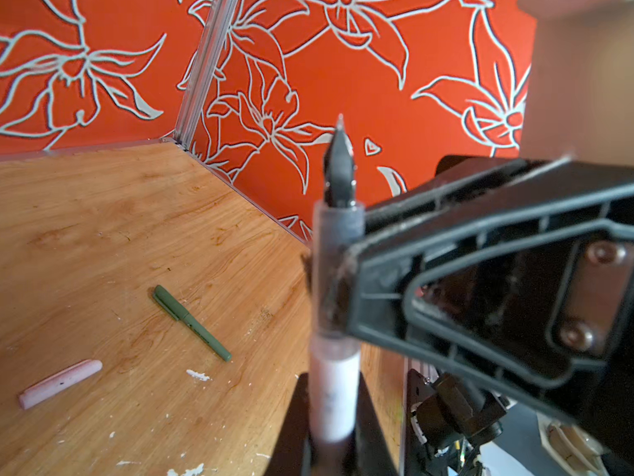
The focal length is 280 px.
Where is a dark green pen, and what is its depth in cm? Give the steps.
Position in the image: (164, 297)
Opposite edges: (154, 289), (229, 360)
Span in the image = sqrt((229 - 154)**2 + (360 - 289)**2) = 103 px
True span ~ 13.6 cm
Distance = focal length * true span / span in the image = 280 * 13.6 / 103 = 37.0 cm
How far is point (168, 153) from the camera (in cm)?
65.0
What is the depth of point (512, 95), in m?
0.539
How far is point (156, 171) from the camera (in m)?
0.580
